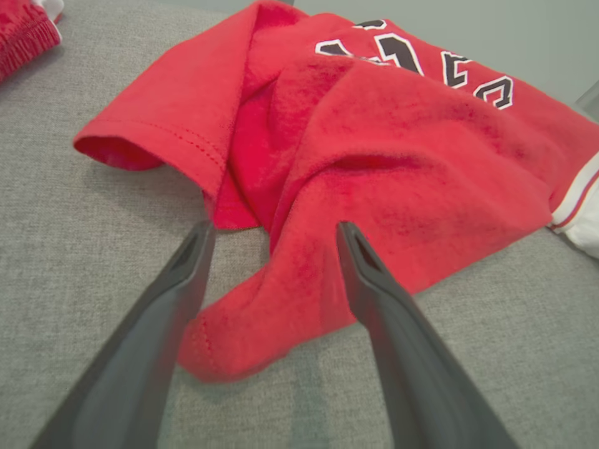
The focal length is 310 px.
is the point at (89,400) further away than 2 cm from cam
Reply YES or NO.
YES
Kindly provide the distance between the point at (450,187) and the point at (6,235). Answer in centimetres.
19.2 cm
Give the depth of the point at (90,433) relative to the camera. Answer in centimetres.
4.8 cm
